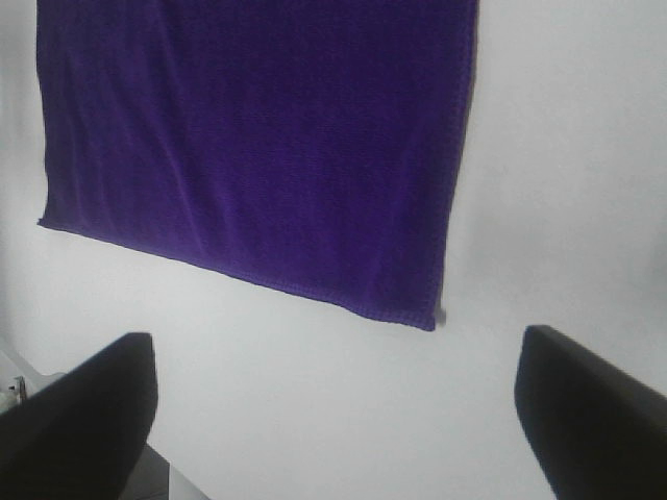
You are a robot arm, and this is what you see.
Prompt: Operator question: how far should I jog the arm left/right and up/down to center on the towel @ 269,143?
Response: 28 mm to the left, 23 mm up.

Prompt: With 100 mm more along my pointing direction, would I still be short of the towel @ 269,143?
Response: Yes.

